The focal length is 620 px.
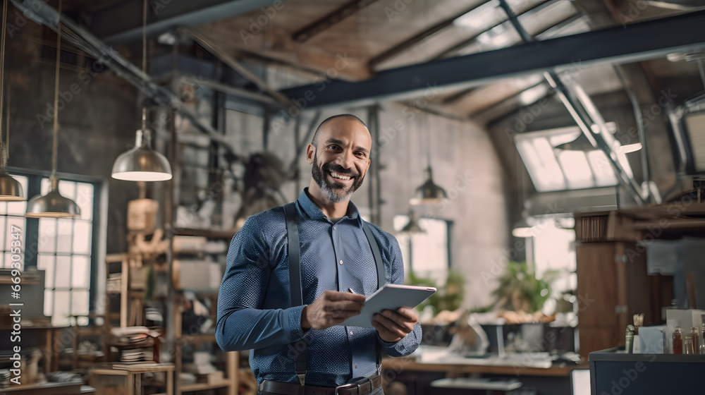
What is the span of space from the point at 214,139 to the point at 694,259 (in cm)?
564

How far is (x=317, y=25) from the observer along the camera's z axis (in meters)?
8.40

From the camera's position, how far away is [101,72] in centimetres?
679

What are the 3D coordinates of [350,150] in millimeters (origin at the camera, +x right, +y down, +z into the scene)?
(-8, -157, 2082)

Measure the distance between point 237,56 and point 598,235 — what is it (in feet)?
17.9

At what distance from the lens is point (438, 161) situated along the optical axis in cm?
1183

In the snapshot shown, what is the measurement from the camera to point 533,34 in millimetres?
9422

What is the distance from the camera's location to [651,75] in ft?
30.0

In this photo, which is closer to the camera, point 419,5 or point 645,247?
point 645,247

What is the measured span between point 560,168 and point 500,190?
4.07 ft

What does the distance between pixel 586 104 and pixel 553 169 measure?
78.8 inches

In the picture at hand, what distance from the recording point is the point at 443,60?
24.6ft

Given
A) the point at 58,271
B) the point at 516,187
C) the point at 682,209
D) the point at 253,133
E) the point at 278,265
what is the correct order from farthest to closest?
the point at 516,187
the point at 253,133
the point at 58,271
the point at 682,209
the point at 278,265

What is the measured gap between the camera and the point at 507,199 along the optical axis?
1272 cm

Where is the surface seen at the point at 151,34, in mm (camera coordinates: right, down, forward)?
(-2222, -1794, 6883)

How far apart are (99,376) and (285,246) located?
477 cm

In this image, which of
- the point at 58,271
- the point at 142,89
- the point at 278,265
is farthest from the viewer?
the point at 142,89

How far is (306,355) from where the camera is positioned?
198 cm

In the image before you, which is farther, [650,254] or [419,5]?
[419,5]

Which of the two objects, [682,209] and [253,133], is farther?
[253,133]

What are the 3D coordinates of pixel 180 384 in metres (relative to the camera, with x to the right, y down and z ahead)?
(-1.92, 2.10, 6.98)

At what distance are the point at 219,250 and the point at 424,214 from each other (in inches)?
179

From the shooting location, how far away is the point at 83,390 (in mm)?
5375
